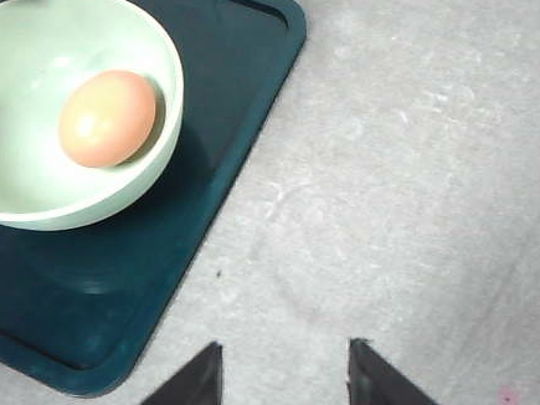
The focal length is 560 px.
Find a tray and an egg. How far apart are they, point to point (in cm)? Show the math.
Tray: at (65, 306), depth ≈ 29.6 cm
Egg: at (106, 123), depth ≈ 29.7 cm
Difference in the image plane ≈ 9.8 cm
Depth difference = 29.7 - 29.6 = 0.1 cm
Total distance = √(difference in the image plane² + depth difference²) = √(9.8² + 0.1²) = 9.8 cm
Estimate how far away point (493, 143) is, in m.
0.33
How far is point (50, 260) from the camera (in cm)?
30.6
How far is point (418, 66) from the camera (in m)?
0.35
